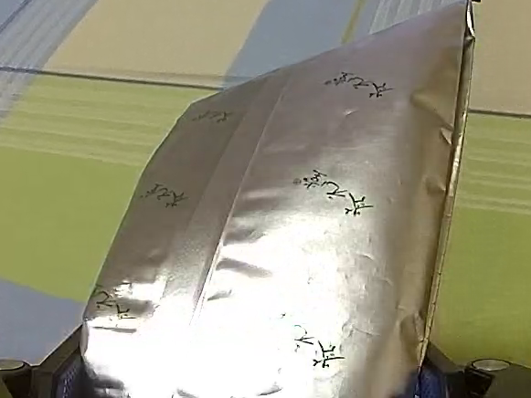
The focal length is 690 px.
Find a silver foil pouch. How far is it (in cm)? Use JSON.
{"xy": [266, 289], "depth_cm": 11.4}
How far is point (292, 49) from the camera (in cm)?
45.9
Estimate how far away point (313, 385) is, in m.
0.104
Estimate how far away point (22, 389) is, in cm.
9.6
